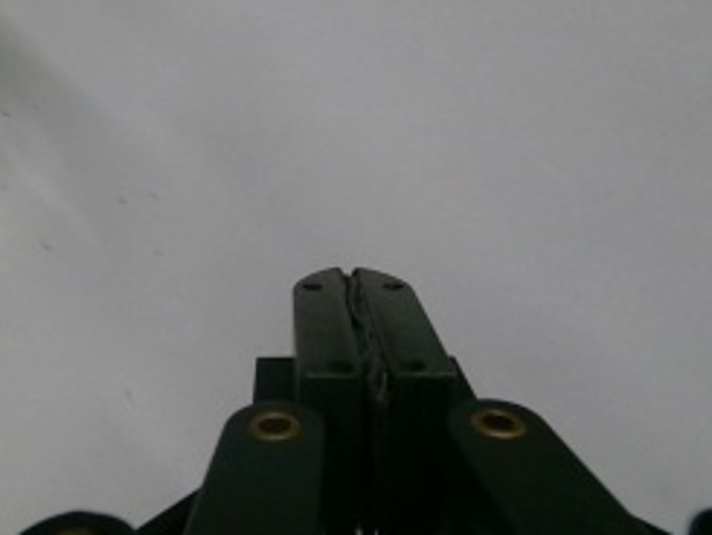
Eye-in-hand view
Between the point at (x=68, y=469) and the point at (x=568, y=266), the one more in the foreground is the point at (x=68, y=469).
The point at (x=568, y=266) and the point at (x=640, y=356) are 4 centimeters apart.
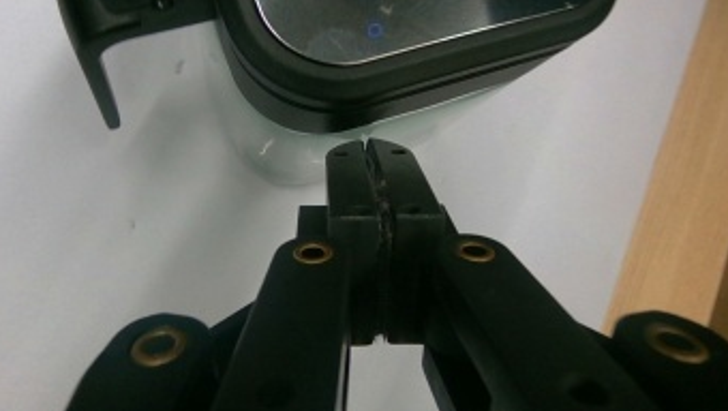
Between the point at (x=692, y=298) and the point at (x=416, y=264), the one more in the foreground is the point at (x=416, y=264).
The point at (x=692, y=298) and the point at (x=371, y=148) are 17 centimeters apart.
